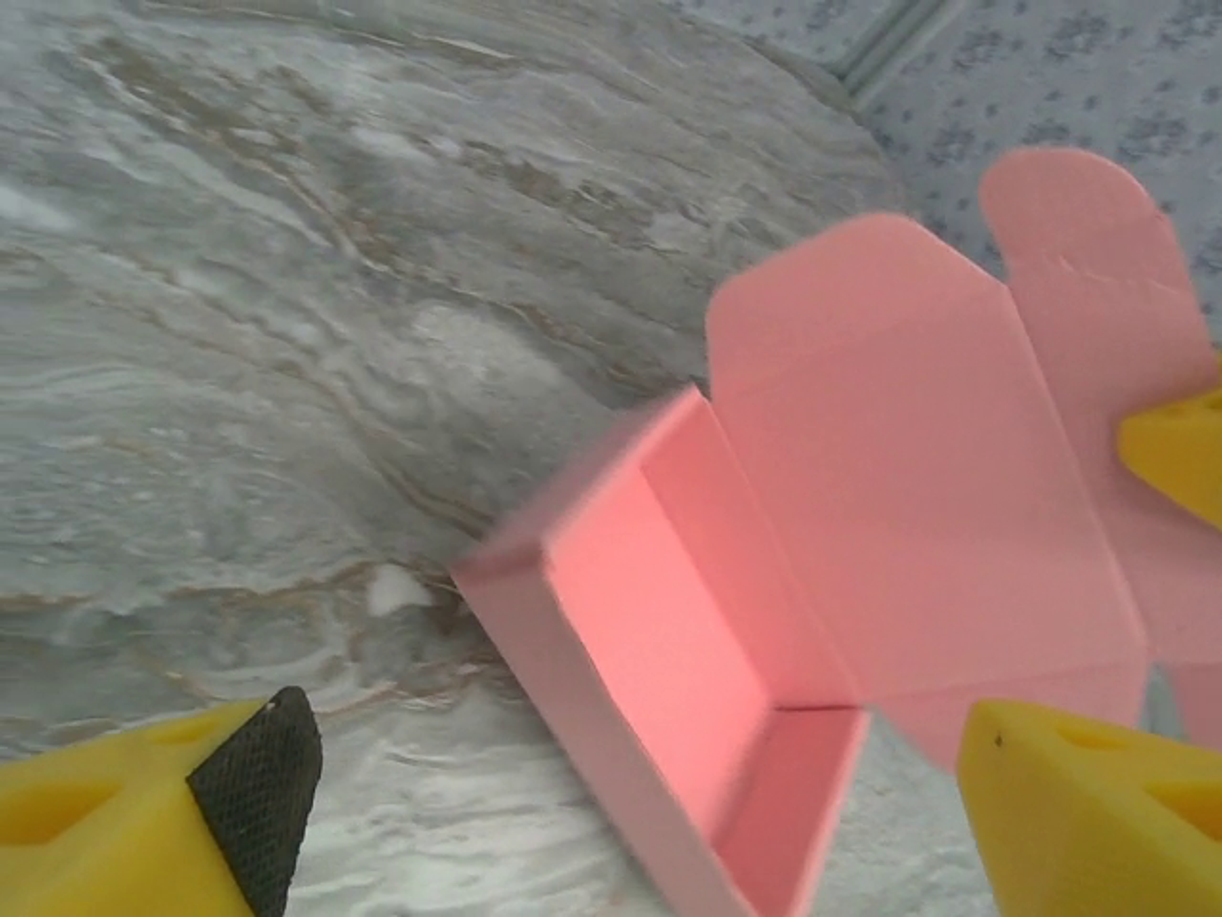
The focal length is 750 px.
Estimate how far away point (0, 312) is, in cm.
22.9
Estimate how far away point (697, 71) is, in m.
0.57
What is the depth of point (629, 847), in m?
0.26
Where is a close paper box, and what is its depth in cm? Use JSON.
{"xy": [898, 524], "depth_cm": 25.9}
